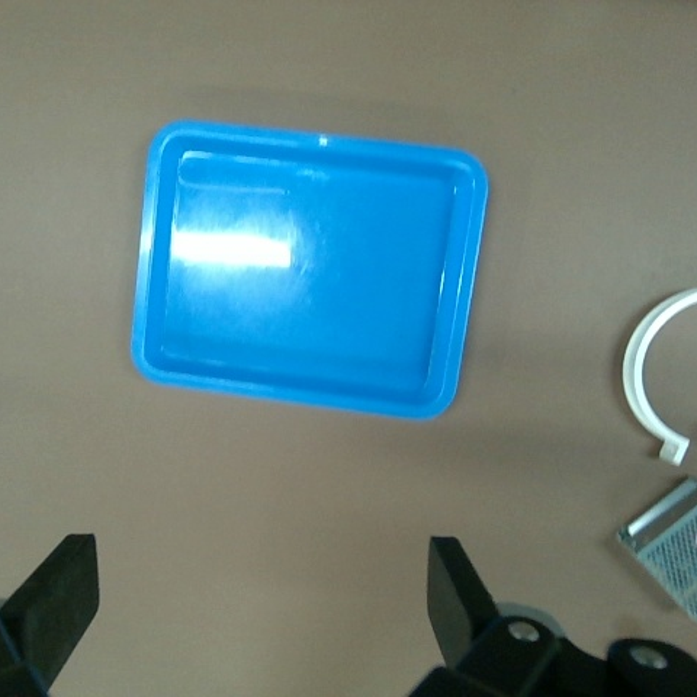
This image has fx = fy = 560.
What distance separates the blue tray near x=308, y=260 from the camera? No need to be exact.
58 cm
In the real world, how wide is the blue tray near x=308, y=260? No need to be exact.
33 cm
